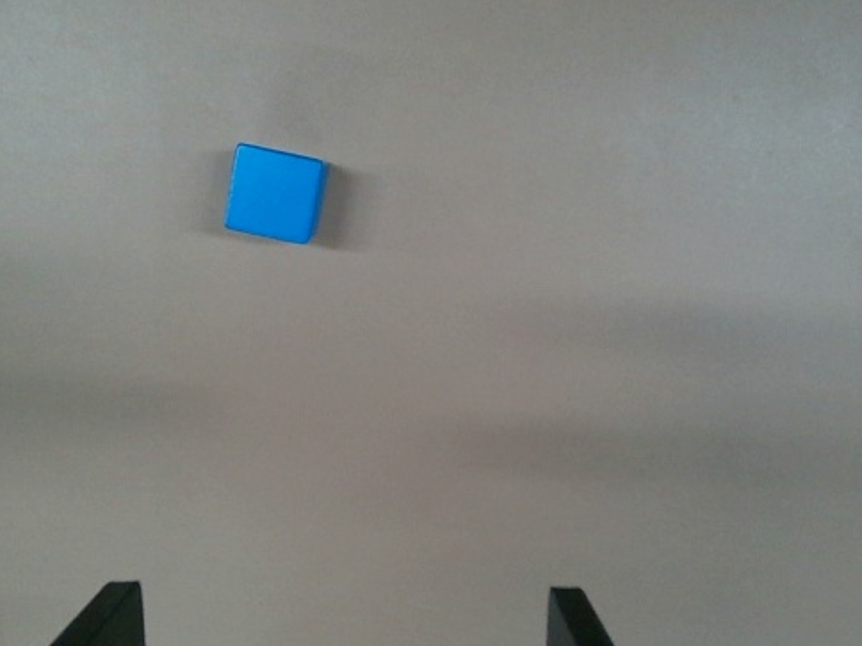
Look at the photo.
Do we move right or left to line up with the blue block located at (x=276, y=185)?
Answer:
Left
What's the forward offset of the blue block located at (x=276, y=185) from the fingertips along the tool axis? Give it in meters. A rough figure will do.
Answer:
0.24 meters
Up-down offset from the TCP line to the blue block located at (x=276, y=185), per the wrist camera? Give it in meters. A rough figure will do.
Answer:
Up by 0.13 meters
